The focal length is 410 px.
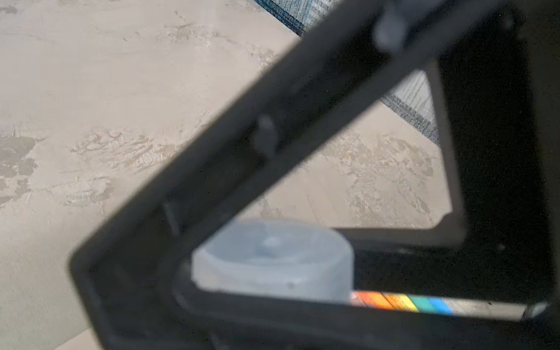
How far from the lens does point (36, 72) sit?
17.50 inches

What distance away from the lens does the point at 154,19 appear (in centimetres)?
59.8

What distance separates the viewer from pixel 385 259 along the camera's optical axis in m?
0.084

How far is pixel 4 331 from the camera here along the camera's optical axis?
0.850 ft

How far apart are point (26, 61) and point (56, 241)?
22.9 cm

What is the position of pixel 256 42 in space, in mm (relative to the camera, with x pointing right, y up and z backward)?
(-37, 180, -647)

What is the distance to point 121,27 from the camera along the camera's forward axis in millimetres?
555

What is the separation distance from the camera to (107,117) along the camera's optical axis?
432 millimetres

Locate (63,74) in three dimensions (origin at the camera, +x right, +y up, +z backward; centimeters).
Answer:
(-23.5, 9.9, -45.8)

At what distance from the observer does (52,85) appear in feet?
1.442

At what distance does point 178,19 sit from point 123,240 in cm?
61.9

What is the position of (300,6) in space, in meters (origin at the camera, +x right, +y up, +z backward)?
(0.033, 0.269, -0.767)

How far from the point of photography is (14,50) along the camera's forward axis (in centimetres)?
45.7

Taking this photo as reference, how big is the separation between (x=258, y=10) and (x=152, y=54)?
9.81 inches

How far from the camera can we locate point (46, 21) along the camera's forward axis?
513 millimetres
